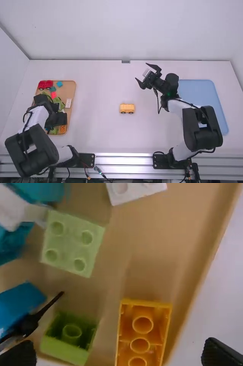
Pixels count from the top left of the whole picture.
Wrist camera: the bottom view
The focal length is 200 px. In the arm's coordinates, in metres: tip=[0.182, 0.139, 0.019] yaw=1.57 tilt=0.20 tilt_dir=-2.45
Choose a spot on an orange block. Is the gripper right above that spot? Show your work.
Orange block: at (140, 344)
Going straight down, the gripper lands at: (126, 316)
Error right in the image ≈ 0.010 m
Error up in the image ≈ -0.020 m
Image right, in the arm's axes = (cos(yaw), sin(yaw)) = (cos(1.57), sin(1.57)) = (0.001, 1.000)
Image up, in the arm's axes = (-sin(yaw), cos(yaw)) = (-1.000, 0.001)
Move = error right · image right + error up · image up = 0.010 · (0.001, 1.000) + (-0.020) · (-1.000, 0.001) = (0.020, 0.010) m
Goal = tip + move = (0.182, 0.139) + (0.020, 0.010) = (0.202, 0.149) m
Length of the move = √(0.020² + 0.010²) = 0.022 m
Lined up (within 0.02 m)? 0.022 ≥ 0.02, so no
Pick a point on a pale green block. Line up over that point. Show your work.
Pale green block: at (72, 243)
Going straight down, the gripper lands at: (126, 316)
Error right in the image ≈ -0.029 m
Error up in the image ≈ 0.047 m
Image right, in the arm's axes = (cos(yaw), sin(yaw)) = (cos(1.57), sin(1.57)) = (0.001, 1.000)
Image up, in the arm's axes = (-sin(yaw), cos(yaw)) = (-1.000, 0.001)
Move = error right · image right + error up · image up = -0.029 · (0.001, 1.000) + 0.047 · (-1.000, 0.001) = (-0.047, -0.029) m
Goal = tip + move = (0.182, 0.139) + (-0.047, -0.029) = (0.135, 0.110) m
Length of the move = √((-0.047)² + (-0.029)²) = 0.055 m
Lined up before moving (within 0.02 m)? 0.055 ≥ 0.02, so no
